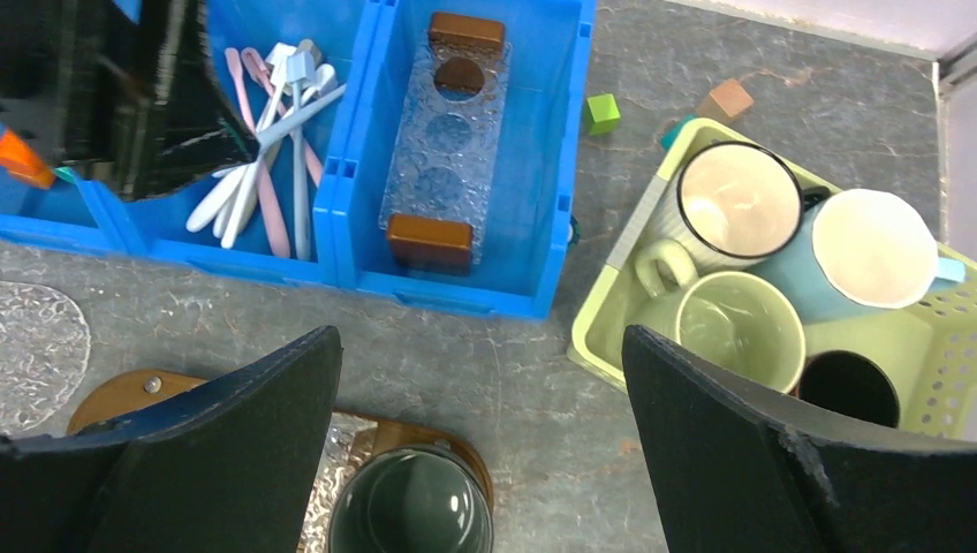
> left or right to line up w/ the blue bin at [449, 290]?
Left
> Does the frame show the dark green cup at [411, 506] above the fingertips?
No
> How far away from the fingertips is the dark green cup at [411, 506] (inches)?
9.5 in
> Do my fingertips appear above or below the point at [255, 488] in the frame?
Above
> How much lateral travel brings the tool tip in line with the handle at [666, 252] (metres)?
0.130 m to the right
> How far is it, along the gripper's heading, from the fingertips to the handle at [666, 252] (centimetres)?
15.6 cm
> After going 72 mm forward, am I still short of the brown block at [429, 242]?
Yes
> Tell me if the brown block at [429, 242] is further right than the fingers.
No
